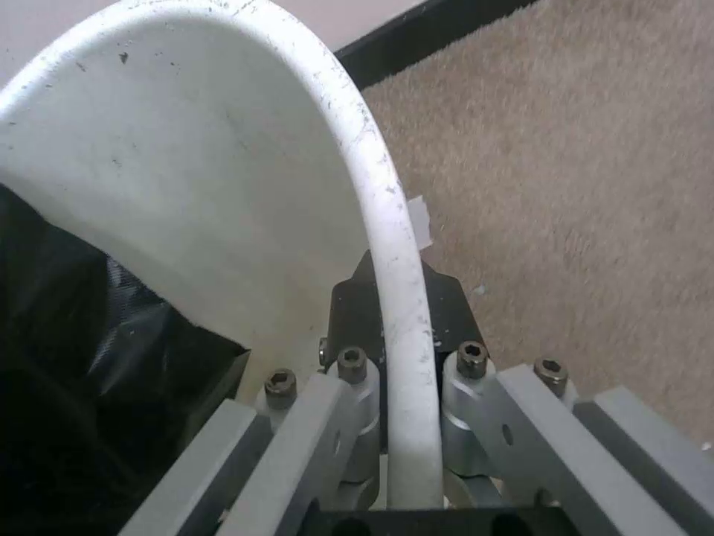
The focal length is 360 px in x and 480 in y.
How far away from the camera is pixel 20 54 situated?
390mm

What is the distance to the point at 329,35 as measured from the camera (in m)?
0.396

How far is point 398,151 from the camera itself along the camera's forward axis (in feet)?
1.353

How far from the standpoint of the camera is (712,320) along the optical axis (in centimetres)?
28.8

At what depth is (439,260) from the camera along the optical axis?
0.367 meters

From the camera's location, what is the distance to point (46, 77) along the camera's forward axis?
0.502 ft

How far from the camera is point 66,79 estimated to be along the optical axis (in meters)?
0.155

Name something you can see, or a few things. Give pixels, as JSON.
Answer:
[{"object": "bag", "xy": [74, 371]}]
